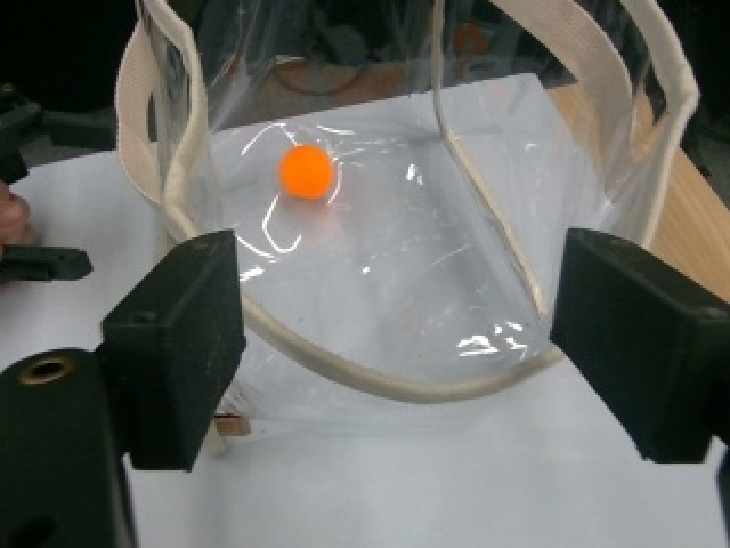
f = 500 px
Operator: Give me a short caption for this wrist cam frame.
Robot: Black gripper jaws over an open clear bag with an orange ball inside.
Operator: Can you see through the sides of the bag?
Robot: Yes, the bag's sides are clear plastic.
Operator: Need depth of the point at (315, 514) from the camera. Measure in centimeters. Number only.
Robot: 28.6
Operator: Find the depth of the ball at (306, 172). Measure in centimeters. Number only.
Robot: 36.8
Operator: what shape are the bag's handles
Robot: curved loops of strap
